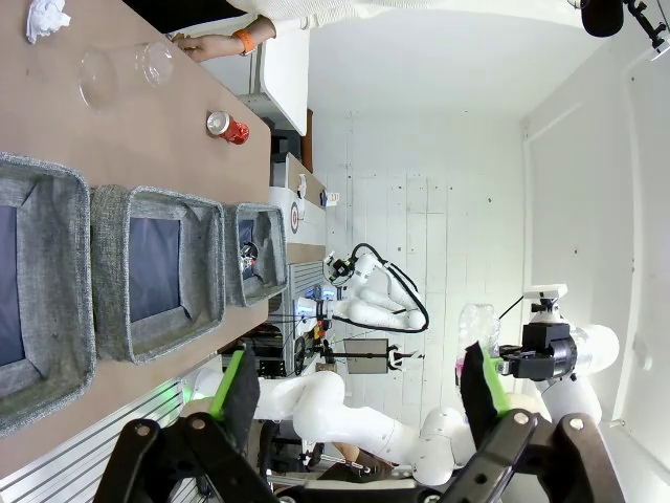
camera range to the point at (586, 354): 49 centimetres
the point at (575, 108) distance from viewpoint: 232 centimetres
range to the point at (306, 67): 160 centimetres
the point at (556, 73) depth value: 235 centimetres
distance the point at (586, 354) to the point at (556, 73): 275 centimetres
